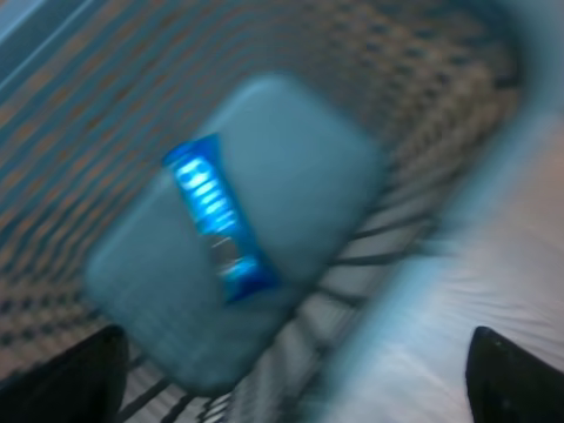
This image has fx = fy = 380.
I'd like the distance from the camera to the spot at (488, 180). approximately 0.191 m
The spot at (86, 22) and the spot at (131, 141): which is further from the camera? the spot at (131, 141)
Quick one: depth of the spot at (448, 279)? approximately 0.461 m
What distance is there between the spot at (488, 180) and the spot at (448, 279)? approximately 0.304 m
